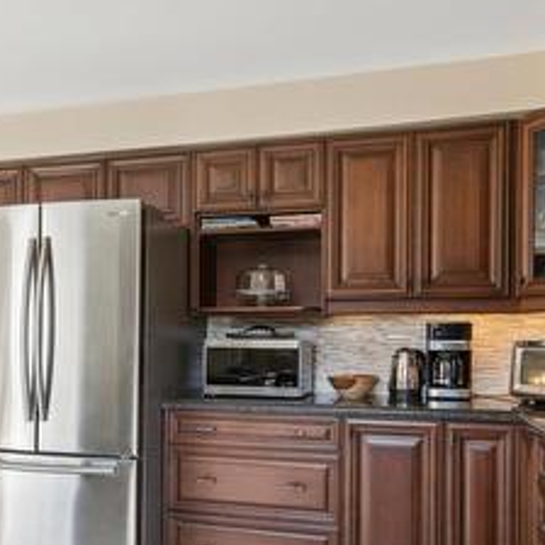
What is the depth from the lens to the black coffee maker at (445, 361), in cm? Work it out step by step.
Opposite edges: (449, 321), (447, 401)
Real size across the view ≈ 38.7 cm
Size in the image = √((449 − 447)² + (401 − 321)²) = 80 px
Focal length ≈ 600 px
Distance = focal length × real size ÷ size in the image = 600 × 38.7 ÷ 80 = 290.2 cm
